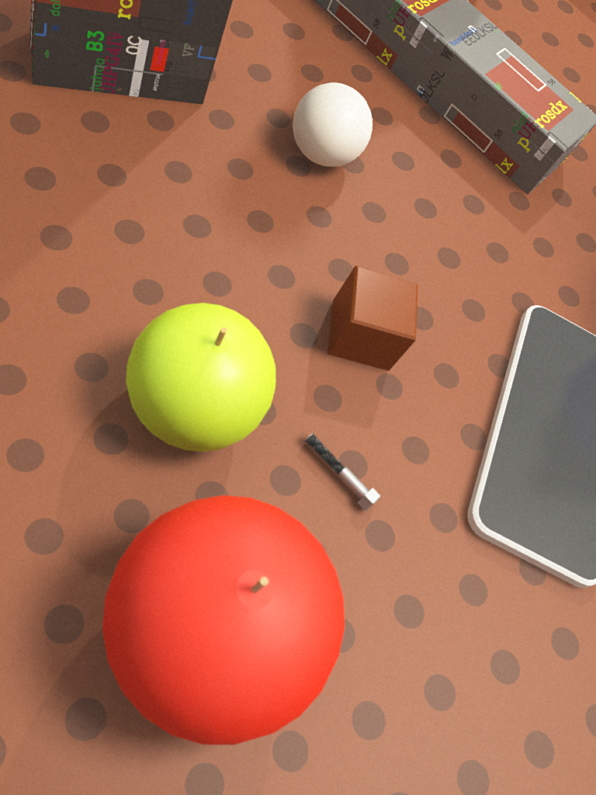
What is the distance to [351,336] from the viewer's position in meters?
0.37

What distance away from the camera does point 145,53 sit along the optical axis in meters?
0.40

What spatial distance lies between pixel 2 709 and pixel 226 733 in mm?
85

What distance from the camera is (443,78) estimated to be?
48.1 cm

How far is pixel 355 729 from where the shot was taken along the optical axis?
0.31m

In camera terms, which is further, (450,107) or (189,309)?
(450,107)

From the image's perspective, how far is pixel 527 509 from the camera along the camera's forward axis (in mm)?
376

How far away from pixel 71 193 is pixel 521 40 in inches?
14.01

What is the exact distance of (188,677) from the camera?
0.783ft

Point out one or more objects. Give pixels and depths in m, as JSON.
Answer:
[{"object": "block", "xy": [373, 319], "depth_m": 0.365}]

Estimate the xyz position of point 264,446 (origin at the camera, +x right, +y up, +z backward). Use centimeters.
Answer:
(-1.5, -2.2, -35.5)

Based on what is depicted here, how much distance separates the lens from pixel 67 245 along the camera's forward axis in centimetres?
36.9

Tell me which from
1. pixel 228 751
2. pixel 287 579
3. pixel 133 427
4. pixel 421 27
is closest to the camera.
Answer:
pixel 287 579

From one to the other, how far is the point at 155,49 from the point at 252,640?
29.8cm

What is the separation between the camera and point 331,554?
343mm

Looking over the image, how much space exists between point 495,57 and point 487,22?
0.100 ft

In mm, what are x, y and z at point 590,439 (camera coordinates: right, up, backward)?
(149, -21, -408)

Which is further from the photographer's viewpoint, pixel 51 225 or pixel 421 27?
pixel 421 27
